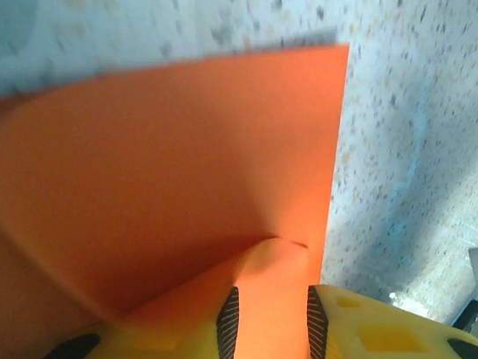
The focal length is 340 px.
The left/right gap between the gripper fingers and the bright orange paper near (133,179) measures 0.026 m left.
